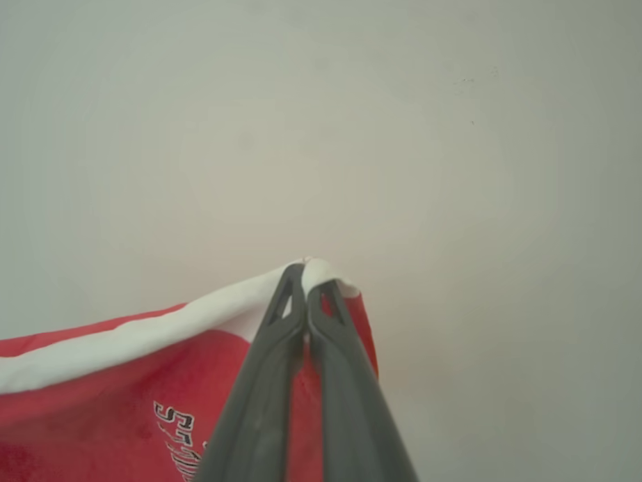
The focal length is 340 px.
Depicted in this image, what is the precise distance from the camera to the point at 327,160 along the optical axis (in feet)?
0.951

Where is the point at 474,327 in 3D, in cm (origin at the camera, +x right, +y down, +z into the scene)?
(13.2, 7.4, 28.8)

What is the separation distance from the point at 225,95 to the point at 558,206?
0.275 meters

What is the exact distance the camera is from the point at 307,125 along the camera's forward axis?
11.24 inches

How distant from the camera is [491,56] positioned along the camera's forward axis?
0.800ft

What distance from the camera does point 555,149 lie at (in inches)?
9.40

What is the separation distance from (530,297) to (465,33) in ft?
0.664

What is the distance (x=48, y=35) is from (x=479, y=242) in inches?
17.32

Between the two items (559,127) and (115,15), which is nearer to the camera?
(559,127)

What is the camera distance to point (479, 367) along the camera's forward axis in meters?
0.295

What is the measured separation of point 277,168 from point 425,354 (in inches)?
8.37

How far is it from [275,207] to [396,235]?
0.361ft

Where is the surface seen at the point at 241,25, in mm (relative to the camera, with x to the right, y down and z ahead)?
(-66, -178, 290)

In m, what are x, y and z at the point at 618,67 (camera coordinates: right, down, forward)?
(0.197, -0.115, 0.226)

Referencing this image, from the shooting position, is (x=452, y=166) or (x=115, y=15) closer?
(x=452, y=166)

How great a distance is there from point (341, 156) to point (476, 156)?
10.2 cm

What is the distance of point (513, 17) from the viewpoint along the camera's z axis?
0.237m

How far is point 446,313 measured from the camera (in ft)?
0.961

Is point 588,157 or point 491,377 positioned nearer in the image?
point 588,157

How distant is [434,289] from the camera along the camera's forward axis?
0.292 m

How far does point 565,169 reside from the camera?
239 mm
